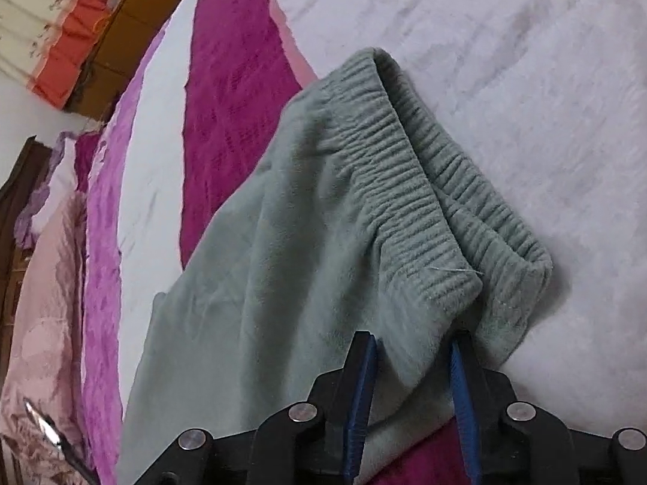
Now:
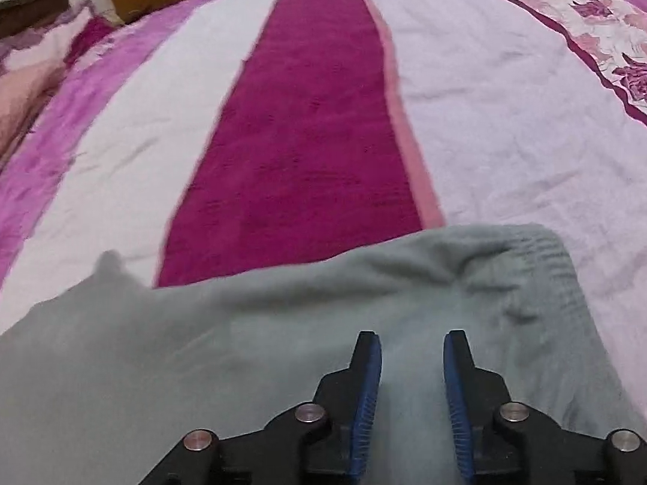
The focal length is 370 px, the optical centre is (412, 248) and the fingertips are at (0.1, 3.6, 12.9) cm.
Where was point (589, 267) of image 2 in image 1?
[466, 62]
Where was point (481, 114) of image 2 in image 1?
out of view
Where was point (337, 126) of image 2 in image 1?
[252, 86]
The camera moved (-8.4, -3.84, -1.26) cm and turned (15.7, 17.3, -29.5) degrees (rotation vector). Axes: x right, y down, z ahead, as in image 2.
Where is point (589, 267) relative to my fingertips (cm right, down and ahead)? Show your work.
In image 1: (466, 62)
Lens distortion: large, but it mostly cancels out here
Corrected for the turn = (466, 62) rotated by (-15.7, -17.3, 29.5) degrees = (410, 193)
Shift in x = 410 - 589 = -179 px
Pixels from centre = 410 - 412 = -2 px
Depth = (focal length × move right - pixels from centre × move ahead) / shift = (370 × (-8.4) - (-2) × (-1.26)) / (-179) = (-3108 - 2.52) / (-179) = -3110.52 / (-179) = 17.4 cm
Right of the camera ≈ 9.0 cm
Down from the camera ≈ 0.9 cm
Offset = (right, down, depth) - fingertips = (9.0, 0.9, 17.4) - (0.1, 3.6, 12.9) = (8.9, -2.7, 4.5) cm
Would closing now pinch that exact spot? no
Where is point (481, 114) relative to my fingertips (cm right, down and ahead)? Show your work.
In image 1: out of view, so can't triangulate
Depth by eye ≈ 25.6 cm
Right of the camera ≈ 5.0 cm
Down from the camera ≈ -9.9 cm
Offset = (right, down, depth) - fingertips = (5.0, -9.9, 25.6) - (0.1, 3.6, 12.9) = (4.9, -13.5, 12.7) cm
Would closing now pinch that exact spot? no
